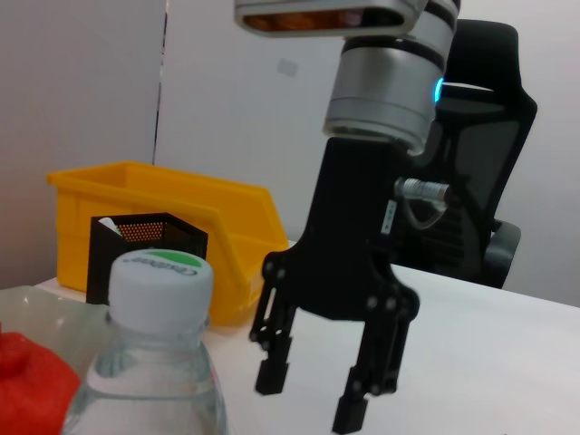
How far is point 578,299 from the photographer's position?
227.0 cm

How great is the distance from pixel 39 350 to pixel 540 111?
214.7 centimetres

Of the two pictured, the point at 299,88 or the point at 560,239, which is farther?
the point at 560,239

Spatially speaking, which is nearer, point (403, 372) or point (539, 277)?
point (403, 372)

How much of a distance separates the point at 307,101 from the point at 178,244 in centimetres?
46.2

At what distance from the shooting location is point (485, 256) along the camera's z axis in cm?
128.8

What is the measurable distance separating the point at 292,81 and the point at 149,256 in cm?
69.0

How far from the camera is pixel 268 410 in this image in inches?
16.37

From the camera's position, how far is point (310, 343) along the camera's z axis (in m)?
0.529

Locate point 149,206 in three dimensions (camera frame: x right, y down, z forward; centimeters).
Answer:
(-12.3, -1.2, 50.9)

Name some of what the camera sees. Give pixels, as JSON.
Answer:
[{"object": "yellow bin", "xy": [181, 198]}, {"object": "black mesh pen holder", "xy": [145, 236]}]

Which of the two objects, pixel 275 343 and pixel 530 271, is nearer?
pixel 275 343

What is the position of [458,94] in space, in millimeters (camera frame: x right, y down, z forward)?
(531, -381, 1694)

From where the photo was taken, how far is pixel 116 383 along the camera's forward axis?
16.7 cm

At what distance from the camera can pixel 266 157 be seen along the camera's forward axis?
0.865 m

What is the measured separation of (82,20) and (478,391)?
1.913ft

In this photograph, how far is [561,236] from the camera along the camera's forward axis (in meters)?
2.223

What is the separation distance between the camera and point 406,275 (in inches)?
30.32
